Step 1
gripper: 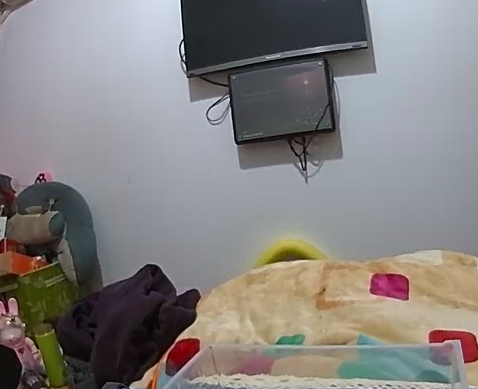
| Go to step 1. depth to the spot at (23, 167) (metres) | 2.1 |
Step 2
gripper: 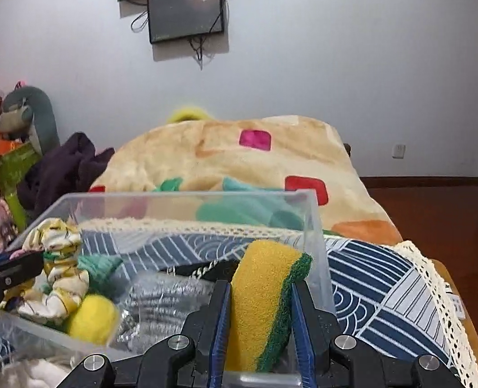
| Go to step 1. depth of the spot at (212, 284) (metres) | 1.9 |
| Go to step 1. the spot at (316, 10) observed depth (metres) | 1.6 |
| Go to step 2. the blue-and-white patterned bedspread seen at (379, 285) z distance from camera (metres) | 0.2 |
